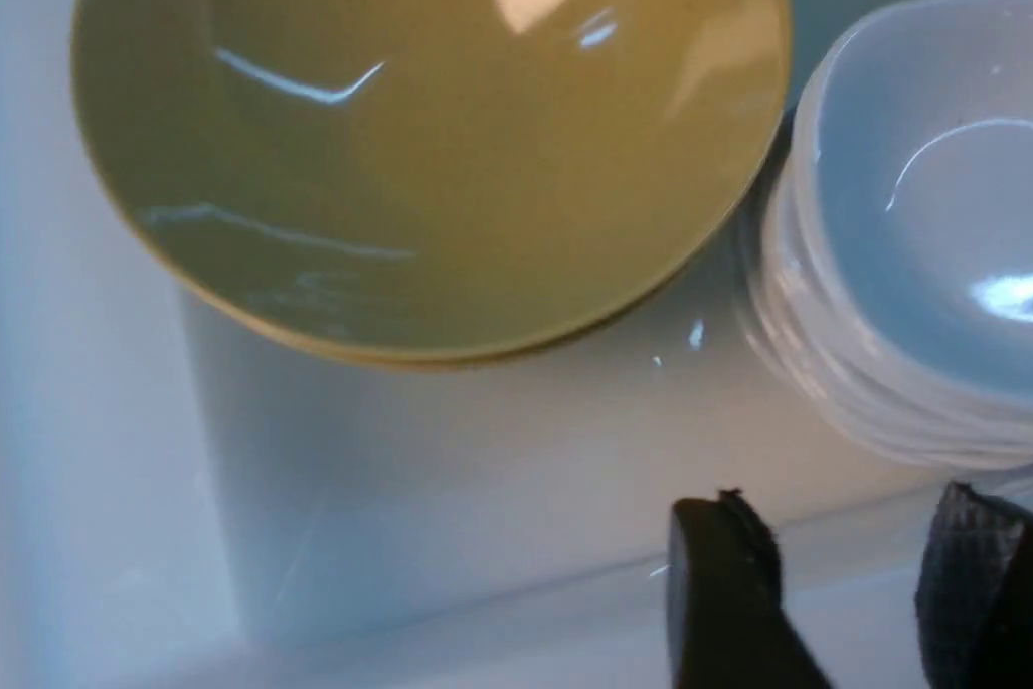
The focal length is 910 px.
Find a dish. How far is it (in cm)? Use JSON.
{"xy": [423, 154], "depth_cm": 35.3}
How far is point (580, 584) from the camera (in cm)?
33.7
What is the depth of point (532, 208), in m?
0.335
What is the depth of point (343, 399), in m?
0.365
